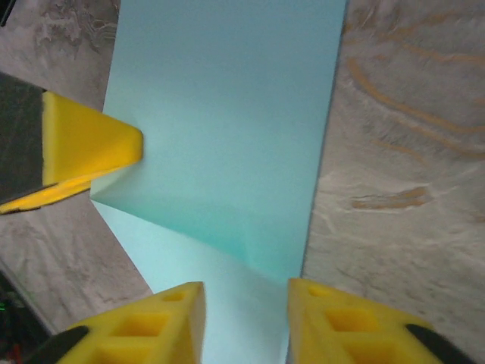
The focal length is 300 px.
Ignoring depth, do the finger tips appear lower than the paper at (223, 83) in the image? Yes
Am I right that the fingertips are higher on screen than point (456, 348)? Yes
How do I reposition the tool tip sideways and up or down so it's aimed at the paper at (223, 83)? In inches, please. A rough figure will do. Left: 0 inches, then up: 2 inches
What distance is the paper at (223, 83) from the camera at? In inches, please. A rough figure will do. Approx. 5 inches
